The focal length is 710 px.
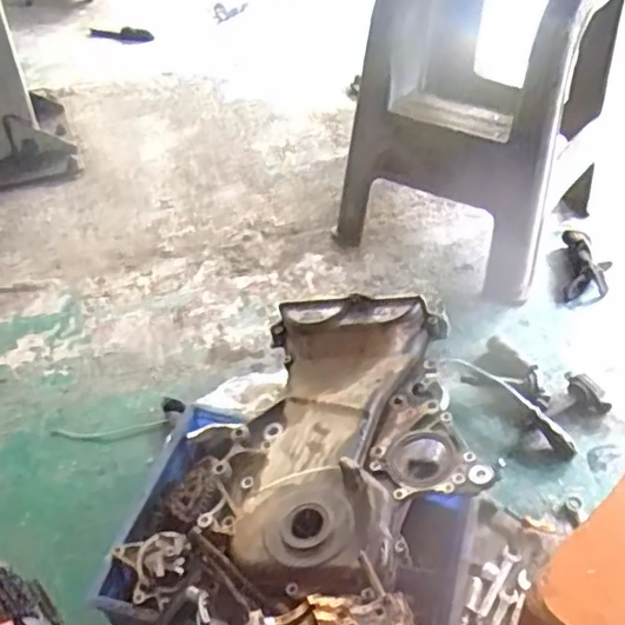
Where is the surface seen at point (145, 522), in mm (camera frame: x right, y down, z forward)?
(-220, 277, 930)

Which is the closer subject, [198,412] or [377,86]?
[198,412]

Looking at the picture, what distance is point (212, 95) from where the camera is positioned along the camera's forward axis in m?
2.23

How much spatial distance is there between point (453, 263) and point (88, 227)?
0.79 meters

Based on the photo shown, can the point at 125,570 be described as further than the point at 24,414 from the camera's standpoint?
No

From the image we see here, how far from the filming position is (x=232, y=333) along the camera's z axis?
52.53 inches

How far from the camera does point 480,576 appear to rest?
93.2cm

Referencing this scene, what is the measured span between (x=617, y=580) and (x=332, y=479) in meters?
0.32

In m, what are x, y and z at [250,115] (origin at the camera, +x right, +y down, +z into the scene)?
(-0.173, -0.543, 1.996)

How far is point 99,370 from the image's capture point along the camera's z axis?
50.12 inches

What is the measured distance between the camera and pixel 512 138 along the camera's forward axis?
126.5 centimetres

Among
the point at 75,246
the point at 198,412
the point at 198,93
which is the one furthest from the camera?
the point at 198,93

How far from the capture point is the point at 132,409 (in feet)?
3.99

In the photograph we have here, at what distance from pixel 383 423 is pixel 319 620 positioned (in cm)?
50.0

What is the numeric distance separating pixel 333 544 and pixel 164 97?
170.1cm

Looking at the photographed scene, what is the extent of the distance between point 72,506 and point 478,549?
605 mm

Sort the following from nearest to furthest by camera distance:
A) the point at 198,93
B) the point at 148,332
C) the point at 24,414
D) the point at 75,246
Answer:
the point at 24,414 → the point at 148,332 → the point at 75,246 → the point at 198,93

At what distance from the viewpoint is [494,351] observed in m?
1.24

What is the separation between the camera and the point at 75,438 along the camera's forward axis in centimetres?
115.6

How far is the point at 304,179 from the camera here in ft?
5.80

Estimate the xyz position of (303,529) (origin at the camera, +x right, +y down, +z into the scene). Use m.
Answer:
(-0.010, 0.239, 0.776)

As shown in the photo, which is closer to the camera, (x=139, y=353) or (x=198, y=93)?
(x=139, y=353)

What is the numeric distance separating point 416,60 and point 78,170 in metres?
0.81
